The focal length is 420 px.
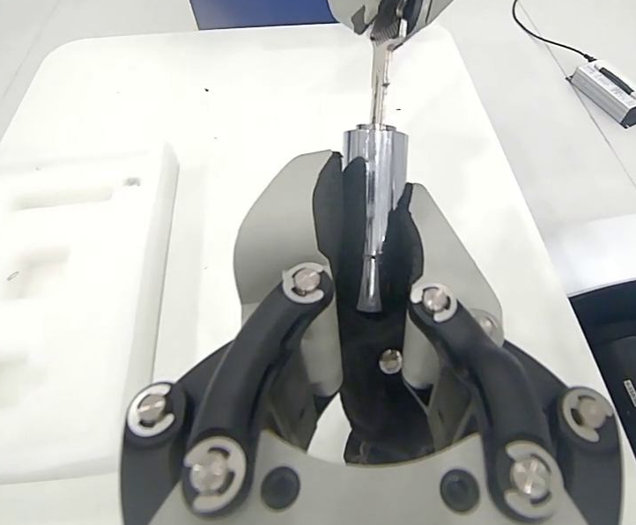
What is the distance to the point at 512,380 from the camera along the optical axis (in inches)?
2.87

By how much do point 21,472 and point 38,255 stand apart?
17.9 cm

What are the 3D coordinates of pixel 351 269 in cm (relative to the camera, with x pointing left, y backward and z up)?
(-0.9, -11.5, -0.2)

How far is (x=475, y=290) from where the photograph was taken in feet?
0.301

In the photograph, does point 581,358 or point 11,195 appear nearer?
point 581,358

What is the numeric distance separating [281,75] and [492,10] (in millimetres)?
1532

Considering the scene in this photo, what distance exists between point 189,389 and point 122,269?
331 mm

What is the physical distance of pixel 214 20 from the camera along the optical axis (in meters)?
0.671

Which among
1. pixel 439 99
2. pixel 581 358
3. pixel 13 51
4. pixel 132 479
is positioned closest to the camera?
pixel 132 479

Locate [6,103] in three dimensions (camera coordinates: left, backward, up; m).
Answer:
(1.045, -1.430, 0.527)

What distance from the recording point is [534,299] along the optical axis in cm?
37.8

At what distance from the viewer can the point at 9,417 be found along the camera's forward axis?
332 millimetres

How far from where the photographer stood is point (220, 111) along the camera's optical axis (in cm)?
52.6

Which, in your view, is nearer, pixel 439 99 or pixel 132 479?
pixel 132 479

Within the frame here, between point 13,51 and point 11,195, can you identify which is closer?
point 11,195

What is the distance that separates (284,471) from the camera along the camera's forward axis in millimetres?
69

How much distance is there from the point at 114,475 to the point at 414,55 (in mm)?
571

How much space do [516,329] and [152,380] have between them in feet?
1.019

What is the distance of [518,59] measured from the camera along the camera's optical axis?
1.412m

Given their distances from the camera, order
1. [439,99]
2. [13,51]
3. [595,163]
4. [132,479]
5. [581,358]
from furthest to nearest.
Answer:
[13,51] → [595,163] → [439,99] → [581,358] → [132,479]

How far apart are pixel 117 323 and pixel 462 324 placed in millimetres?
333

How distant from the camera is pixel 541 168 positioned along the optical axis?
116.3 centimetres

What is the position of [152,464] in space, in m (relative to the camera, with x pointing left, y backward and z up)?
(0.025, -0.073, -0.031)
